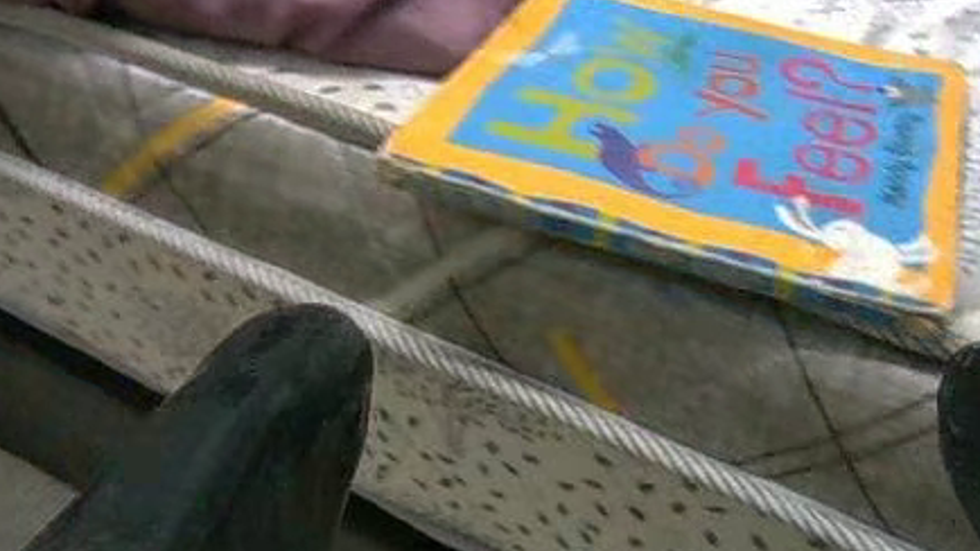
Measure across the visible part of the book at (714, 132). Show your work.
Real size ≈ 19.5 cm
Endpoints: (463, 63), (961, 200)
Apparent size = √((961 - 463)² + (200 - 63)²) = 517 px
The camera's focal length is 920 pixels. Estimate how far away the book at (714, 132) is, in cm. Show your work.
Depth = focal length · real size / apparent size = 920 · 19.5 / 517 = 34.7 cm
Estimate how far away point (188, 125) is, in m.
0.38
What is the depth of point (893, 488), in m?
0.29
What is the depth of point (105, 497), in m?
0.06
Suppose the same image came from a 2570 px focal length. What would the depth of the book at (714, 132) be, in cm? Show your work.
Depth = focal length · real size / apparent size = 2570 · 19.5 / 517 = 96.9 cm
